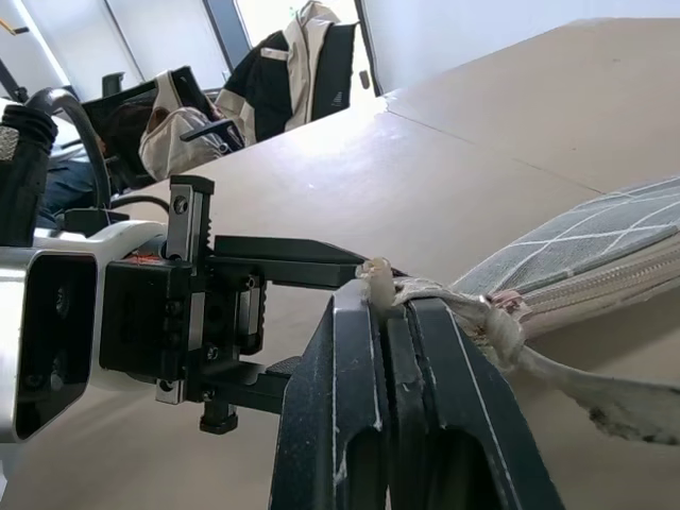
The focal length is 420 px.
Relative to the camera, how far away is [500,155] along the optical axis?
1.172 ft

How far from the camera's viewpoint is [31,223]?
131mm

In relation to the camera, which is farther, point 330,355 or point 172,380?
point 172,380

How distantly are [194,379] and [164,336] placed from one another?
0.74 inches

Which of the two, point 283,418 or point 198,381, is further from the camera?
point 198,381

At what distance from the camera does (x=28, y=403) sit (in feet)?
0.358

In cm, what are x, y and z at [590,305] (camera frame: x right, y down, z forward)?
(7.9, 1.5, 12.8)

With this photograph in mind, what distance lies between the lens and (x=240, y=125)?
1.200m

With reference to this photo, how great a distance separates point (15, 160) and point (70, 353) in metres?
0.062

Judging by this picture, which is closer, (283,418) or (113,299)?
(283,418)

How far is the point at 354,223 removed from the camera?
32.8 centimetres

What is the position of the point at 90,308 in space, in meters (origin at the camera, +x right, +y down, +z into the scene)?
(-0.079, 0.017, 0.135)

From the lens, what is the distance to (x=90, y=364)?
13.9 cm

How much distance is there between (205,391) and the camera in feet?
0.475

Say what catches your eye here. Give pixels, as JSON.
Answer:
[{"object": "pale pull cord", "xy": [483, 320]}]

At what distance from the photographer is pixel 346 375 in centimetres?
6.3

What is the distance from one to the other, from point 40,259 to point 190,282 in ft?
0.141

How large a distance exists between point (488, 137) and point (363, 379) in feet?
1.270
